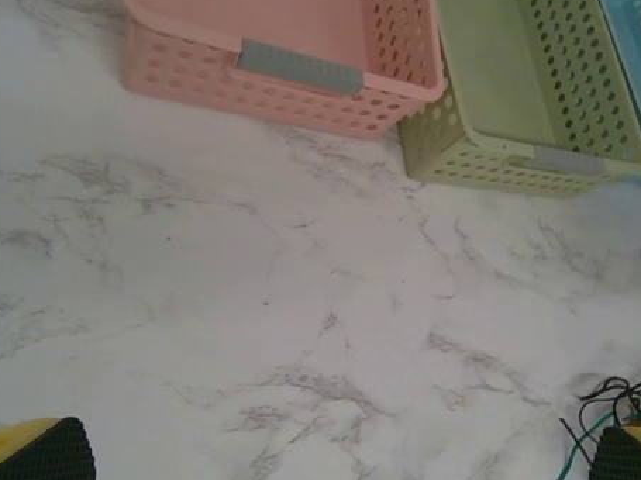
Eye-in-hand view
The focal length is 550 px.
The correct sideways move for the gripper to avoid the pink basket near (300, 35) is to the right.
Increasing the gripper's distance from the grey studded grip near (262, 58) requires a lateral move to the right.
